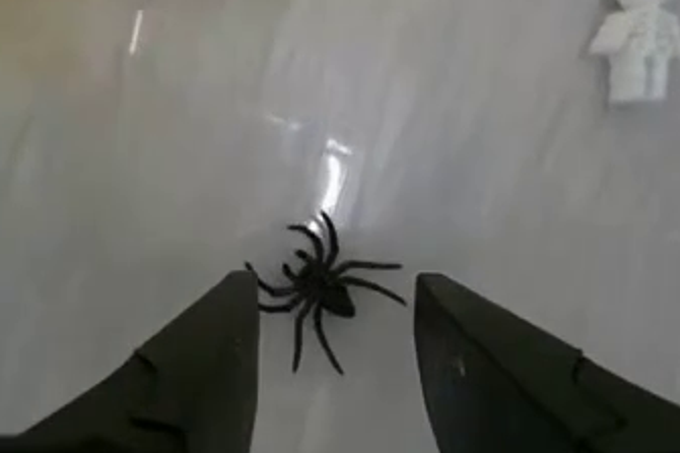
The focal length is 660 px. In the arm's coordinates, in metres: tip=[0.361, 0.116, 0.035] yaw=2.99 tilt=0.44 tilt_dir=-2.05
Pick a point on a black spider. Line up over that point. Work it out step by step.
Black spider: at (321, 283)
Where the gripper would land: (301, 284)
Gap right in the picture ≈ 0.004 m
Gap up in the picture ≈ 0.001 m
Picture right, in the arm's axes = (cos(yaw), sin(yaw)) = (cos(2.99), sin(2.99)) = (-0.989, 0.151)
Picture up, in the arm's axes = (-sin(yaw), cos(yaw)) = (-0.151, -0.989)
Move = gap right · picture right + gap up · picture up = 0.004 · (-0.989, 0.151) + 0.001 · (-0.151, -0.989) = (-0.004, 0.000) m
Goal = tip + move = (0.361, 0.116) + (-0.004, 0.000) = (0.357, 0.116) m
Distance to move = √((-0.004)² + 0.000²) = 0.004 m
Lined up to begin with (within 0.02 m)? 0.004 < 0.02, so yes
